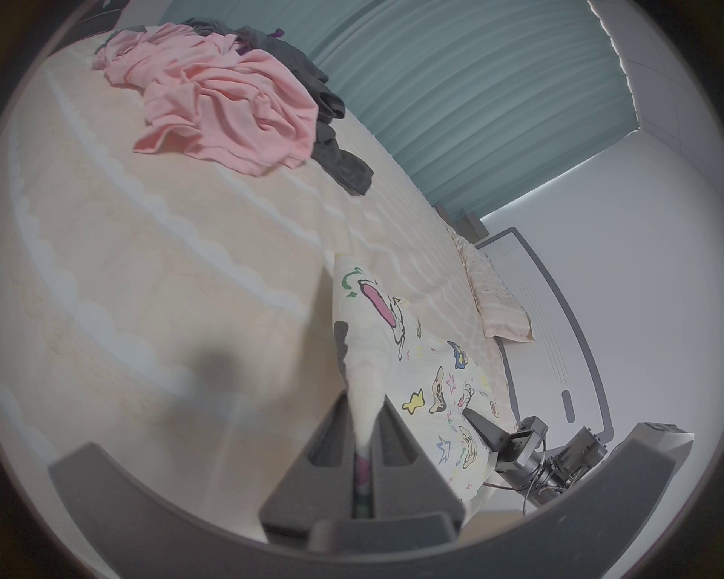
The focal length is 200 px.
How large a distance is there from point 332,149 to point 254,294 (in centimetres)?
30.5

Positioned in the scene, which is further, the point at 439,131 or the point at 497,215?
the point at 497,215

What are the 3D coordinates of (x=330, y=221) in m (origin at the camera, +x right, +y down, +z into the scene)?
(-0.037, -0.082, 0.224)

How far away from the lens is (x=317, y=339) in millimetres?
145

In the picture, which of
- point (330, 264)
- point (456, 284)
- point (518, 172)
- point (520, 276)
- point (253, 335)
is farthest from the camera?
point (518, 172)

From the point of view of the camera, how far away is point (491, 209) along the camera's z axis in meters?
1.486

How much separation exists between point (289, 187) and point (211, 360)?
191 millimetres

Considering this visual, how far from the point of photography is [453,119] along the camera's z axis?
978mm

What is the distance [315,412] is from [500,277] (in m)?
1.409

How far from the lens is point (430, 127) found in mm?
1047

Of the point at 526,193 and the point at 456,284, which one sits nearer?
the point at 456,284

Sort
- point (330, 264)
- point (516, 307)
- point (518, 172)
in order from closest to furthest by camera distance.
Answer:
point (330, 264) < point (516, 307) < point (518, 172)

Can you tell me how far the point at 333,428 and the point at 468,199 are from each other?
188.6 cm

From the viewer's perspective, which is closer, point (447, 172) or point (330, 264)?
point (330, 264)

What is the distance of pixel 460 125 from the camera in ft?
3.280

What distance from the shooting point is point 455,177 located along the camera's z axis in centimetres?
132.2

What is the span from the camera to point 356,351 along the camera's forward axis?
8.2 cm

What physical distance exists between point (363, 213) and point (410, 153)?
51.02 inches

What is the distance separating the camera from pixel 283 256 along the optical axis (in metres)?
0.154

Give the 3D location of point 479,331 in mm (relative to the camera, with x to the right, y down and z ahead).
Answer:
(410, 146, 609)

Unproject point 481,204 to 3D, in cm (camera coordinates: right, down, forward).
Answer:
(107.6, -76.5, 149.8)

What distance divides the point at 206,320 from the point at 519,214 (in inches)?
74.66

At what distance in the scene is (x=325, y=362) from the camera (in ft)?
0.461
